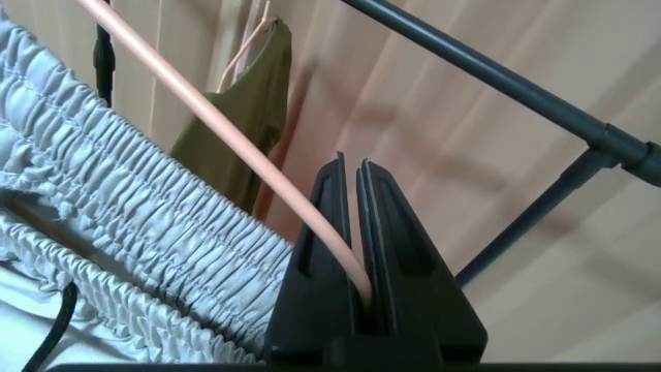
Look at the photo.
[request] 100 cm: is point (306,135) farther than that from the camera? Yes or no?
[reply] no
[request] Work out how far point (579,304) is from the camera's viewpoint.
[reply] approximately 66.3 cm
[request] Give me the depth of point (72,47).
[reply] approximately 84.5 cm
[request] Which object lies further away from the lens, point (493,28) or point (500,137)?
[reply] point (500,137)
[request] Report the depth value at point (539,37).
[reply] approximately 47.1 cm
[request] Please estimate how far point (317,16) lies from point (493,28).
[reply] approximately 28.3 cm
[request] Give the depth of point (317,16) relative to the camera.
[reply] approximately 58.1 cm
